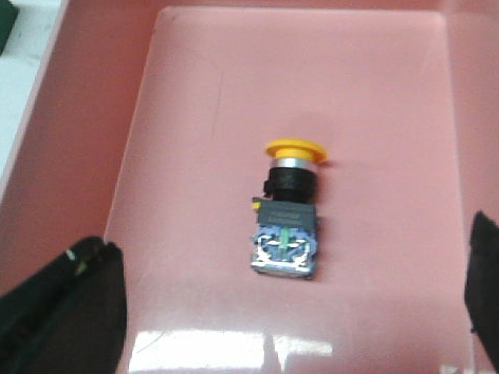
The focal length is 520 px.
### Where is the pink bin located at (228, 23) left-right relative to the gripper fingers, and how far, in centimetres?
4.5 cm left

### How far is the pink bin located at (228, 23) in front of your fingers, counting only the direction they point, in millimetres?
298 mm

